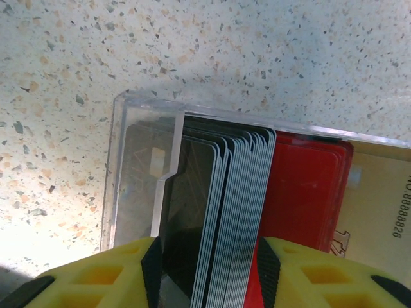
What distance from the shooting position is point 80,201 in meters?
0.119

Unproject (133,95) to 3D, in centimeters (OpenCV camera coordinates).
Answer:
(-3.5, -2.9, 11.9)

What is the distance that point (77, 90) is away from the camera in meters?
0.110

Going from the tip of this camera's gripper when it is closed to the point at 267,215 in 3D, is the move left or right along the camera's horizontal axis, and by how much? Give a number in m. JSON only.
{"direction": "right", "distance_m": 0.024}

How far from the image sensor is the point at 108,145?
119mm

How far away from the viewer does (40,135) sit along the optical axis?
108 millimetres

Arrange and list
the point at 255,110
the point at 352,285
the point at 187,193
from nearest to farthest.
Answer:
the point at 352,285
the point at 187,193
the point at 255,110

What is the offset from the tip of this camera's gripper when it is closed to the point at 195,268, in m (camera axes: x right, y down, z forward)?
(-0.005, 0.002, -0.011)

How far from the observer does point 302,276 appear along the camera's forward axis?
6.2 cm

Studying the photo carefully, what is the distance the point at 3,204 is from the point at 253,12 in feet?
0.502

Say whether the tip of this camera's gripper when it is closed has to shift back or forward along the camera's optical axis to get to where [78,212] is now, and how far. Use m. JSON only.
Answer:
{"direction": "forward", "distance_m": 0.027}

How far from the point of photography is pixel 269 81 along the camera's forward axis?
14.8 cm

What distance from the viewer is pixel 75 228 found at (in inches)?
4.75

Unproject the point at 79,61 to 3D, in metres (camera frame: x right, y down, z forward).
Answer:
(-0.055, -0.041, 0.108)

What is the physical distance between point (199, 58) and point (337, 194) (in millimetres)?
91

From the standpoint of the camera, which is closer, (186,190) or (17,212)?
(186,190)

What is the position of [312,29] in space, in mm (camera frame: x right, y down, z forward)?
(65, -78, 153)

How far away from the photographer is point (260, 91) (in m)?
0.147

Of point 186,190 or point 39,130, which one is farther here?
point 39,130

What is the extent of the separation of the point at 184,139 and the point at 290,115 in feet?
0.322

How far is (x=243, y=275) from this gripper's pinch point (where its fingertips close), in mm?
16

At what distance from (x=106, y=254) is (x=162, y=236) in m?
0.022

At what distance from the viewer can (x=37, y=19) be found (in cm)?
10.0

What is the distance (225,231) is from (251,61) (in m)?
0.099

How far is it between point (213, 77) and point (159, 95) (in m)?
0.031

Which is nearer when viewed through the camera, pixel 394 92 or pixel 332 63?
pixel 332 63

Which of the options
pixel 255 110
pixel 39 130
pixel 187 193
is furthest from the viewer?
pixel 255 110
